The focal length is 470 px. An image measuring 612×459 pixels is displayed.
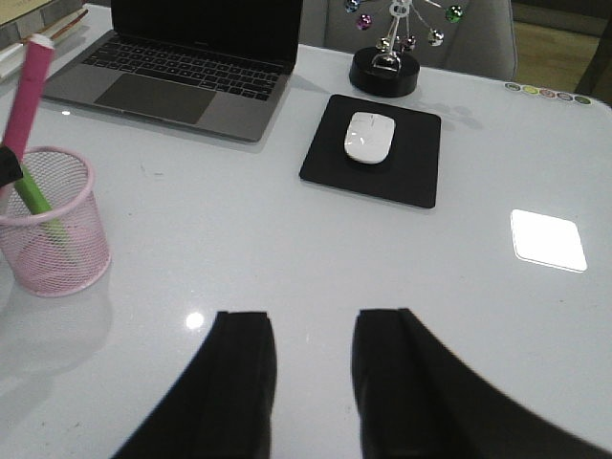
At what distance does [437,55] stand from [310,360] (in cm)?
71.7

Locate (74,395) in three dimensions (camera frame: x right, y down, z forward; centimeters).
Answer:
(-17.2, 13.3, 35.7)

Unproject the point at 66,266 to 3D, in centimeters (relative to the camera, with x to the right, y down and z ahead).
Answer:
(-19.8, 4.0, 39.7)

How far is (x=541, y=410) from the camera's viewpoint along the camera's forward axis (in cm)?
38.5

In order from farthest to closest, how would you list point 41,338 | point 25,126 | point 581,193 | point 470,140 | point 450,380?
point 470,140
point 581,193
point 41,338
point 25,126
point 450,380

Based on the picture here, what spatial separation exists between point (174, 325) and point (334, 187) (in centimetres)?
24.5

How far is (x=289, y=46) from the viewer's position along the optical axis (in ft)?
2.38

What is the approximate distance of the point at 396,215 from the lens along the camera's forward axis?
53.2cm

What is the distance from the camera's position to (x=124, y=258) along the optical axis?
0.45 meters

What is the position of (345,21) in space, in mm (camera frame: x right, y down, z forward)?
(85, -396, 951)

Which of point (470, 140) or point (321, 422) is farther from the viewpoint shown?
point (470, 140)

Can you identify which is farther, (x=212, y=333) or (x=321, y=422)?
(x=321, y=422)

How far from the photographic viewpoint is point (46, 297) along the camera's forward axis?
1.358 feet

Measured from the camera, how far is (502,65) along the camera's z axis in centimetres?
81.4

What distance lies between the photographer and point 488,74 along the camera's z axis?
83.4cm

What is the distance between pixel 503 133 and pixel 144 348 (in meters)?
0.55

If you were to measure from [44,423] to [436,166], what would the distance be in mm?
489

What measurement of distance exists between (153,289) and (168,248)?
0.05 meters

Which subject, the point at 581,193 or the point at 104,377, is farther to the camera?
the point at 581,193

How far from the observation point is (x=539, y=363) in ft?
1.36

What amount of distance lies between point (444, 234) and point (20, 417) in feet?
1.37

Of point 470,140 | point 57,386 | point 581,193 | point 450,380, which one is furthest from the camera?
point 470,140

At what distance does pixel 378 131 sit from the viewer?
23.78 inches
